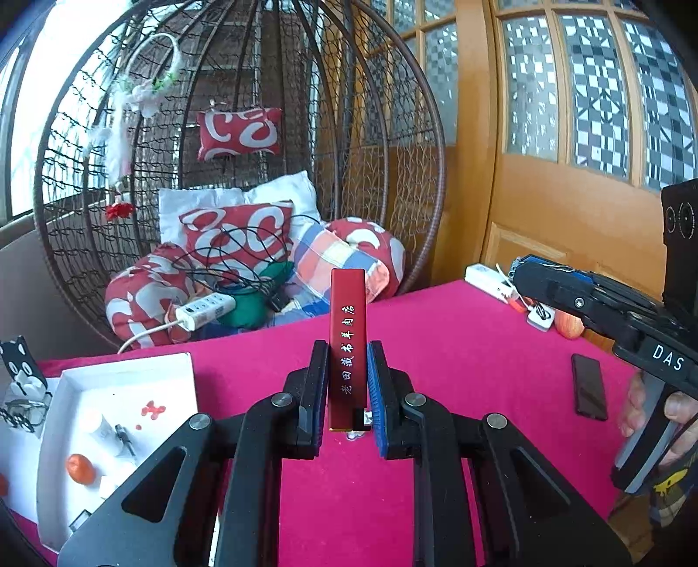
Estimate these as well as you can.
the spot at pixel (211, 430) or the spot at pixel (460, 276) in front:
The spot at pixel (211, 430).
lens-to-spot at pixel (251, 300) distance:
55.4 centimeters.
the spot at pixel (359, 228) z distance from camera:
62.2 centimeters.
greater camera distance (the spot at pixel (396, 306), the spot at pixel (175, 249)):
The spot at pixel (175, 249).
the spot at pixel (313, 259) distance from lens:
69.0 centimeters.
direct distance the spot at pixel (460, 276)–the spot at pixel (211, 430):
78.4 centimeters.
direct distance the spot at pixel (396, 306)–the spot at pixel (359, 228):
20.6 centimeters.
